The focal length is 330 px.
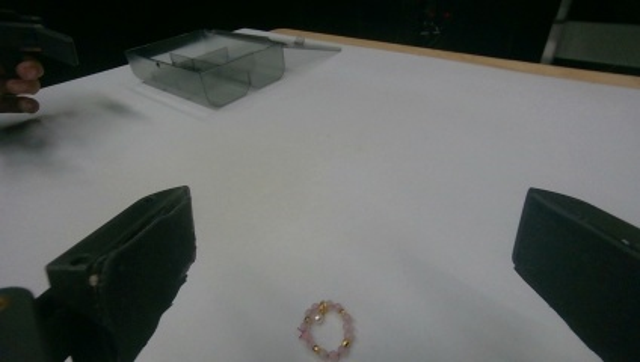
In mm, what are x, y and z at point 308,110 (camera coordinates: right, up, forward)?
(-12, 75, 351)

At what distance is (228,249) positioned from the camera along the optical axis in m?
0.204

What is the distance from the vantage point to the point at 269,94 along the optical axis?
0.396 meters

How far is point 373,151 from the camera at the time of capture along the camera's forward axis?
11.01 inches

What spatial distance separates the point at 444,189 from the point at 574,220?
0.550 ft

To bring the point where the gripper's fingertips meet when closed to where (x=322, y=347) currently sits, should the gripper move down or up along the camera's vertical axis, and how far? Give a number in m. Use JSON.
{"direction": "down", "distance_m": 0.071}

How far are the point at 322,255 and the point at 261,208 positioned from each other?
0.062 m

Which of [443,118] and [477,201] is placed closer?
[477,201]

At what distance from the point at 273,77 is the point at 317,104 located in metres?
0.092

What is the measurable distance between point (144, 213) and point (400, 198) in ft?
0.604

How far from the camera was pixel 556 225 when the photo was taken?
2.90 inches

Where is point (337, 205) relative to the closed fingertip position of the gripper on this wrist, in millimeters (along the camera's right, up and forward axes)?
(4, -11, 117)

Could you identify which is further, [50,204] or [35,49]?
[35,49]

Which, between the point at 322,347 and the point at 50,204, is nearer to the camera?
the point at 322,347

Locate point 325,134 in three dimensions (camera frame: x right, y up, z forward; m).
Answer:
(0.005, 0.043, 0.307)

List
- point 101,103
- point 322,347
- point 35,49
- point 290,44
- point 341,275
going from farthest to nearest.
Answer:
1. point 290,44
2. point 101,103
3. point 35,49
4. point 341,275
5. point 322,347

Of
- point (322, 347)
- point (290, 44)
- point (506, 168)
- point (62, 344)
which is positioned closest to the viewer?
point (62, 344)

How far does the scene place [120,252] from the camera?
2.32 inches

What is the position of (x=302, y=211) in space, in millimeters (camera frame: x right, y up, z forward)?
(-12, -22, 226)

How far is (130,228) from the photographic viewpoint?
0.217ft

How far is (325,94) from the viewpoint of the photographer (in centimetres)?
38.4

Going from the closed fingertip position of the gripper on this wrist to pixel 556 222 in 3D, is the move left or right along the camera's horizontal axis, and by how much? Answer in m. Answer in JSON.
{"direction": "right", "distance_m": 0.045}

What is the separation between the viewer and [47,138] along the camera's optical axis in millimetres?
345

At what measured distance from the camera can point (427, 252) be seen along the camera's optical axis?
19.1 cm

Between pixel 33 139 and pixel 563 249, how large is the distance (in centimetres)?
45.3

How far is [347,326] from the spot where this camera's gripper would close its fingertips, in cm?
7.9

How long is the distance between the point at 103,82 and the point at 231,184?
36.1cm
